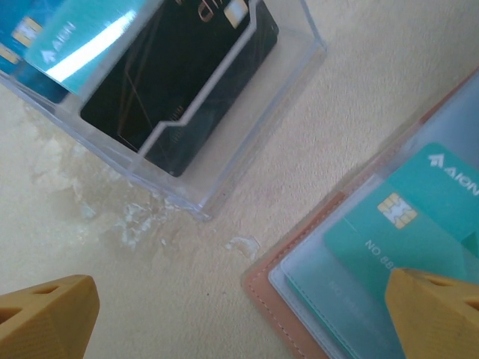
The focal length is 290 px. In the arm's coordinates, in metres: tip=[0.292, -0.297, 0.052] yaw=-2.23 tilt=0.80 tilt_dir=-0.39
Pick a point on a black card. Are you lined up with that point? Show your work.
Black card: at (172, 82)
Where the gripper would land if it went straight down: (259, 280)
Error right in the picture ≈ -0.027 m
Error up in the picture ≈ 0.078 m
Picture right, in the arm's axes = (cos(yaw), sin(yaw)) = (cos(-2.23), sin(-2.23)) = (-0.612, -0.790)
Picture up, in the arm's axes = (-sin(yaw), cos(yaw)) = (0.790, -0.612)
Move = error right × picture right + error up × picture up = -0.027 × (-0.612, -0.790) + 0.078 × (0.790, -0.612) = (0.078, -0.026) m
Goal = tip + move = (0.292, -0.297) + (0.078, -0.026) = (0.370, -0.323) m
Distance to move = √(0.078² + (-0.026)²) = 0.082 m
Lined up (within 0.02 m)? 0.082 ≥ 0.02, so no
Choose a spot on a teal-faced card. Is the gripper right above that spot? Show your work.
Teal-faced card: at (82, 40)
Where the gripper would land if it went straight down: (259, 280)
Error right in the picture ≈ -0.060 m
Error up in the picture ≈ 0.092 m
Picture right, in the arm's axes = (cos(yaw), sin(yaw)) = (cos(-2.23), sin(-2.23)) = (-0.612, -0.790)
Picture up, in the arm's axes = (-sin(yaw), cos(yaw)) = (0.790, -0.612)
Move = error right × picture right + error up × picture up = -0.060 × (-0.612, -0.790) + 0.092 × (0.790, -0.612) = (0.109, -0.009) m
Goal = tip + move = (0.292, -0.297) + (0.109, -0.009) = (0.401, -0.306) m
Distance to move = √(0.109² + (-0.009)²) = 0.109 m
Lined up (within 0.02 m)? 0.109 ≥ 0.02, so no
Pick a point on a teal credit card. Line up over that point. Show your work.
Teal credit card: at (397, 224)
Where the gripper would land if it went straight down: (259, 280)
Error right in the picture ≈ 0.054 m
Error up in the picture ≈ 0.020 m
Picture right, in the arm's axes = (cos(yaw), sin(yaw)) = (cos(-2.23), sin(-2.23)) = (-0.612, -0.790)
Picture up, in the arm's axes = (-sin(yaw), cos(yaw)) = (0.790, -0.612)
Move = error right × picture right + error up × picture up = 0.054 × (-0.612, -0.790) + 0.020 × (0.790, -0.612) = (-0.017, -0.055) m
Goal = tip + move = (0.292, -0.297) + (-0.017, -0.055) = (0.275, -0.352) m
Distance to move = √((-0.017)² + (-0.055)²) = 0.058 m
Already lined up (within 0.02 m)? 0.058 ≥ 0.02, so no
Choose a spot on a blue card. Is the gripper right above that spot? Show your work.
Blue card: at (22, 67)
Where the gripper would land if it went straight down: (259, 280)
Error right in the picture ≈ -0.093 m
Error up in the picture ≈ 0.089 m
Picture right, in the arm's axes = (cos(yaw), sin(yaw)) = (cos(-2.23), sin(-2.23)) = (-0.612, -0.790)
Picture up, in the arm's axes = (-sin(yaw), cos(yaw)) = (0.790, -0.612)
Move = error right × picture right + error up × picture up = -0.093 × (-0.612, -0.790) + 0.089 × (0.790, -0.612) = (0.127, 0.019) m
Goal = tip + move = (0.292, -0.297) + (0.127, 0.019) = (0.419, -0.278) m
Distance to move = √(0.127² + 0.019²) = 0.128 m
Lined up (within 0.02 m)? 0.128 ≥ 0.02, so no
